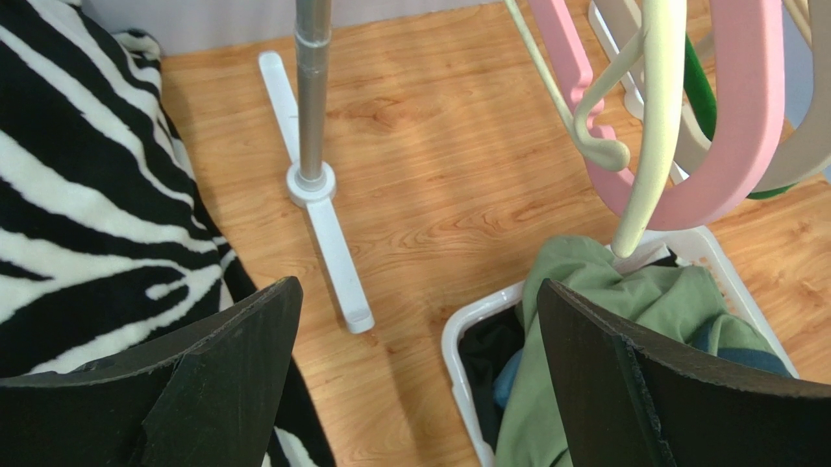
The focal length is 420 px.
how far till the fingertips are even with the black-and-white zebra-striped garment seen at (78, 194)
[centimetres] Round it.
Answer: 13
In the direction the fingers point, how far is the grey metal rack post seen at (310, 87) ahead of the jaws in centimetres? Round it.
Answer: 21
How far must the arm move sideways so the gripper is aligned with the grey metal rack post seen at (310, 87) in centimetres? Round it. Count right as positive.
Answer: -9
need to line the fingers up with the black-and-white zebra-striped garment seen at (78, 194), which way, left or right?
Answer: left
